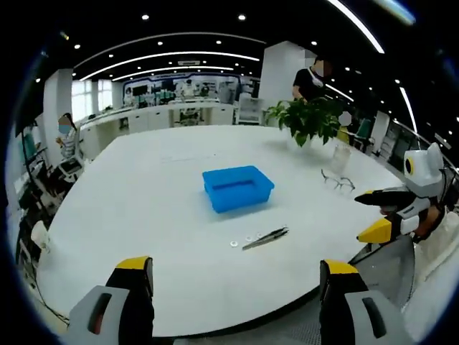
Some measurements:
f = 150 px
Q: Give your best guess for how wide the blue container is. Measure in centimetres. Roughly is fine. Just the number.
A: 16
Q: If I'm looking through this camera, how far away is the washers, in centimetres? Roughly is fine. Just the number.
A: 29
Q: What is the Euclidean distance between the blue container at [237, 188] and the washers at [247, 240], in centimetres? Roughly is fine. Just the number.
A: 17
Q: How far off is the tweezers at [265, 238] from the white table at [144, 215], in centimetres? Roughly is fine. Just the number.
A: 28
